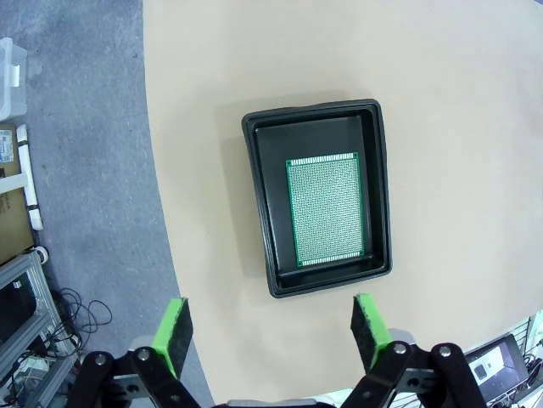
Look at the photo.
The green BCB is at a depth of 12.9 in.
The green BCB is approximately 3.0 in in width.
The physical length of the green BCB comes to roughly 4.6 in.
